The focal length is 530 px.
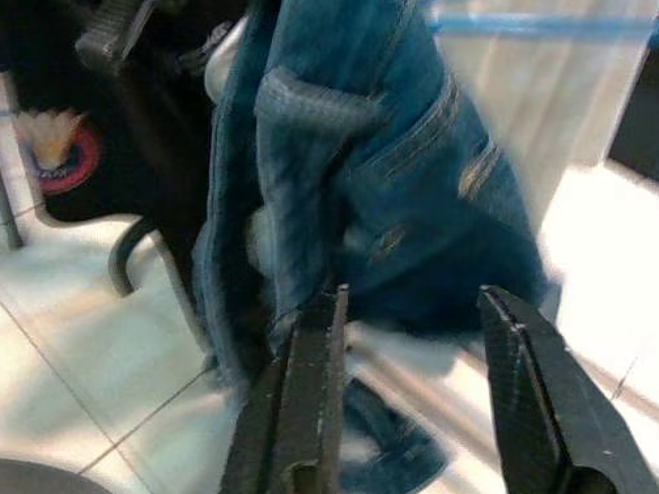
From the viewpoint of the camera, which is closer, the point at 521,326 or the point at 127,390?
the point at 521,326

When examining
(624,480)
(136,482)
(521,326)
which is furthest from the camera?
(136,482)

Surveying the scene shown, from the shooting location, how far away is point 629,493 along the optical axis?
0.212 feet

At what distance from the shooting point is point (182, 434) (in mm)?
831

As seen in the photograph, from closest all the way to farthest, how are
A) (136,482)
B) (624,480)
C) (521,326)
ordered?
(624,480) → (521,326) → (136,482)

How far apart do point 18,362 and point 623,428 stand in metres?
1.02

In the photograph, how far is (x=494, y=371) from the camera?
0.09 m

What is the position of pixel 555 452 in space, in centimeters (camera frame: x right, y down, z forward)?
(3.1, 2.8, 7.1)

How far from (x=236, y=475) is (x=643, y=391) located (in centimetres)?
92.7

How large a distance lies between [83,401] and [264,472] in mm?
914

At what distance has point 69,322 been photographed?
0.95 metres

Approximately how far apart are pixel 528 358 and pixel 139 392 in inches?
34.87

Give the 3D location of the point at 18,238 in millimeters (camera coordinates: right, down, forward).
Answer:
(-590, -17, 1046)

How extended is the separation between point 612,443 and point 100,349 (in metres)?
0.96

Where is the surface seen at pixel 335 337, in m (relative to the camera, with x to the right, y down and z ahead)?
(0.001, 0.015, 0.090)

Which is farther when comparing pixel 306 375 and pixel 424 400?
pixel 424 400

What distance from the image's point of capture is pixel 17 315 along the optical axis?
0.96 m

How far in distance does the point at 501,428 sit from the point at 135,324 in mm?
934

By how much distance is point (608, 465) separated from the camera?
6.7 centimetres

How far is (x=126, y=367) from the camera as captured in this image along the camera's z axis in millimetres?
899

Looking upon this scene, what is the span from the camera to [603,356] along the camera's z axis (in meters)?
0.86

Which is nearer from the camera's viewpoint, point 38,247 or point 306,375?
point 306,375

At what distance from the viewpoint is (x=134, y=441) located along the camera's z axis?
32.79 inches
